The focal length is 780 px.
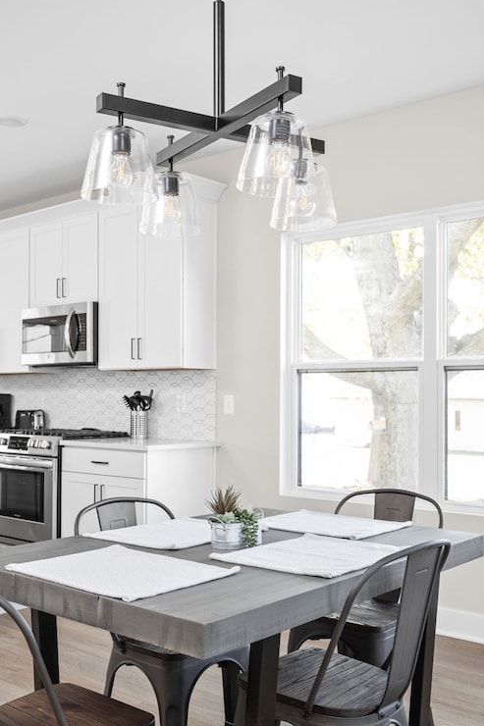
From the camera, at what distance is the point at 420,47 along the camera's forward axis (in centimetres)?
346

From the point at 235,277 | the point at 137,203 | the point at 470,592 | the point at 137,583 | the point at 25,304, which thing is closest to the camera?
the point at 137,583

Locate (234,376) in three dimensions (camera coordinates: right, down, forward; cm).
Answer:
(-5, 8, 481)

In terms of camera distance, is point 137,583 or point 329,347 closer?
point 137,583

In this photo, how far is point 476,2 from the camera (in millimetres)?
3081

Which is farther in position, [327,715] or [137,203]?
[137,203]

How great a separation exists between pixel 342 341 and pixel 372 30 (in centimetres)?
170

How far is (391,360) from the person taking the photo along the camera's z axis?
420 cm

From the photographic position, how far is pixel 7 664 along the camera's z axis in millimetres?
3296

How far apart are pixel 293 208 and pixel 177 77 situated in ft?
6.23

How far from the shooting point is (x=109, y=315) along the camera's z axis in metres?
5.10

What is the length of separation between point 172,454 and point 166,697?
250 cm

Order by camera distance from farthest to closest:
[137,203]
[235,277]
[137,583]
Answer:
[235,277] > [137,203] > [137,583]

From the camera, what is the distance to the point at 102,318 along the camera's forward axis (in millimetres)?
5157

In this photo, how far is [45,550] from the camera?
7.22 feet

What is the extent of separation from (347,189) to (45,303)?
2393 millimetres

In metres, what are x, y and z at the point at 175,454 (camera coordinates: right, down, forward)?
(-0.40, 0.55, 4.60)

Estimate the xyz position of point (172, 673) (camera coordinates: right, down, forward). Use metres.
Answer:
(-0.19, 0.86, 2.13)

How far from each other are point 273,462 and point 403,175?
1763 mm

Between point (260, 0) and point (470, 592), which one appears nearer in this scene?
point (260, 0)

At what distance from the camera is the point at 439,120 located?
401 cm

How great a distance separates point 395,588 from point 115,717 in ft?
2.53

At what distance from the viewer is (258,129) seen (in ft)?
6.48
